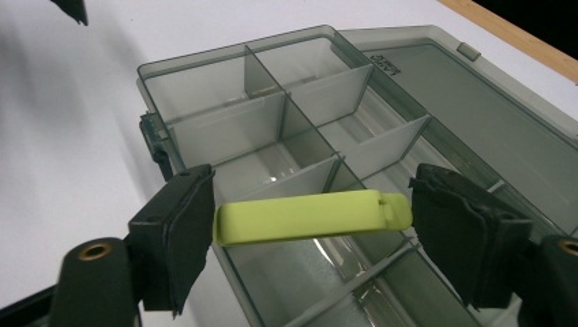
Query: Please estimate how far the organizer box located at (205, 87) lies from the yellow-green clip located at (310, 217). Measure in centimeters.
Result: 13.4 centimeters
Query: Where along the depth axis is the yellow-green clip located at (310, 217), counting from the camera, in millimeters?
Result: 83 millimeters
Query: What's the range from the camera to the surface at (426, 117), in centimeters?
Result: 15.9 centimeters
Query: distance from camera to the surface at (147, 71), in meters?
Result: 0.160 meters
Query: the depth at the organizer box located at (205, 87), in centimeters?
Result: 18.6 centimeters
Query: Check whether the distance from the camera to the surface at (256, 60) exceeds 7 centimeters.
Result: yes
